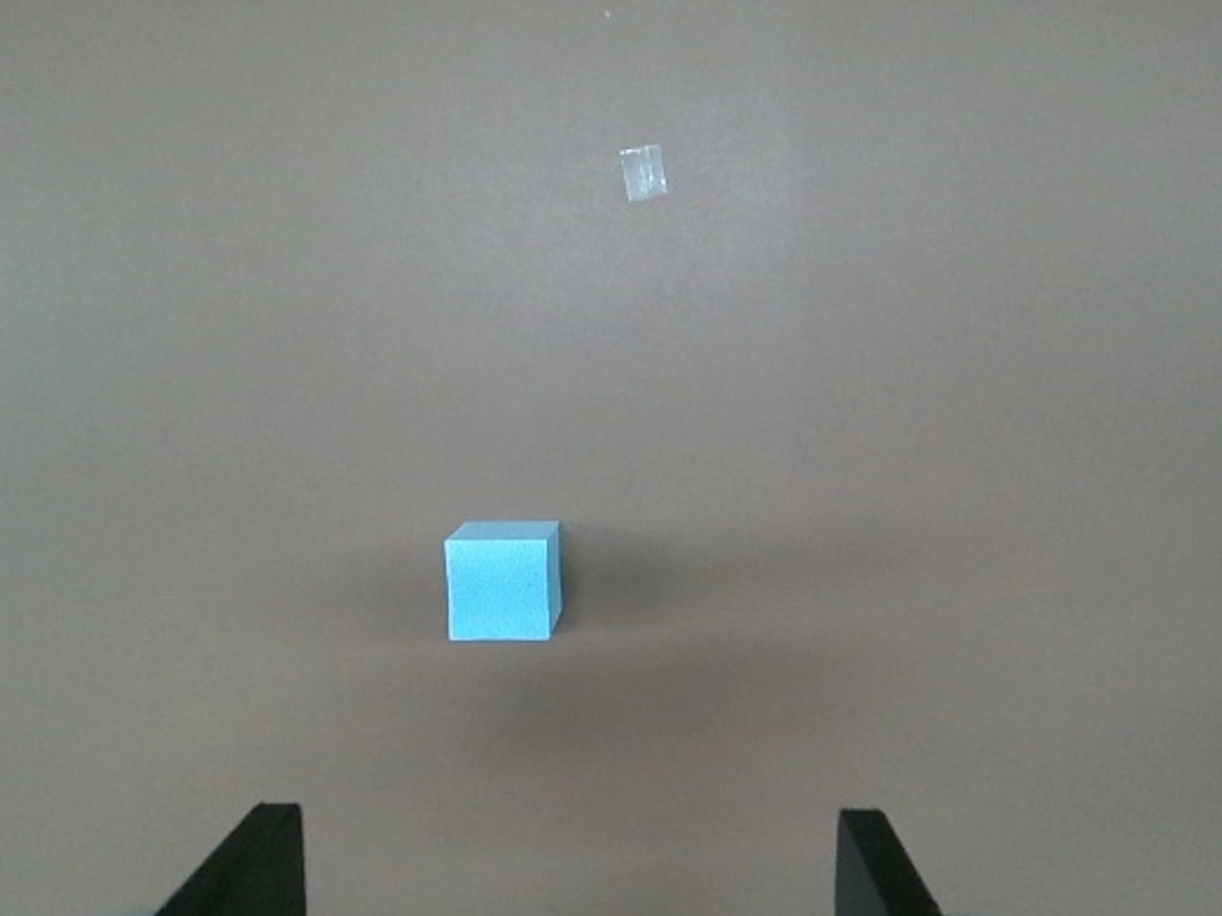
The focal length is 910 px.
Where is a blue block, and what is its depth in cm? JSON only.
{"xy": [503, 583], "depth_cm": 53.4}
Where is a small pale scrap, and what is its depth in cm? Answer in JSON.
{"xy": [641, 176], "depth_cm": 53.9}
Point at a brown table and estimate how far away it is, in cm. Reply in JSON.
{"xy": [1092, 382], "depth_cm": 55.6}
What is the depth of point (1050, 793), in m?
0.602
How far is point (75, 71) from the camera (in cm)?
53.2
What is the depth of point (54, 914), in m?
0.627
